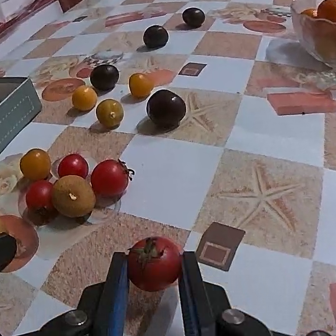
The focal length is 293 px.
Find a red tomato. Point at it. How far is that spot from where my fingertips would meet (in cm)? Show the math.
Where the fingertips would meet: pixel (154, 269), depth ≈ 12.9 cm
Red tomato: pixel (154, 263), depth ≈ 10.3 cm
Forward = object depth - fingertip depth = 10.3 - 12.9 = -2.6 cm
Right of the fingertips ≈ 0.0 cm
Down from the fingertips ≈ -1.0 cm
Distance = √(forward² + right² + down²) = √((-2.6)² + 0.0² + (-1.0)²) = 2.8 cm
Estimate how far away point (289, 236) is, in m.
0.137
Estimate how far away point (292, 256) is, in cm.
13.1
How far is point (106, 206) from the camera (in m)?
0.175
